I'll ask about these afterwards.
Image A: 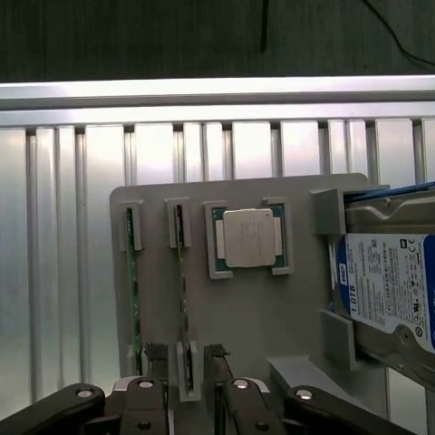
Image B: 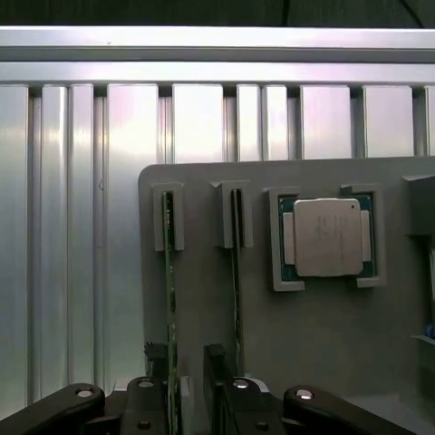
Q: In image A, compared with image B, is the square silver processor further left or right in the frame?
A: Left.
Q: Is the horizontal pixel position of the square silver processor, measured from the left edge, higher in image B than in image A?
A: Yes.
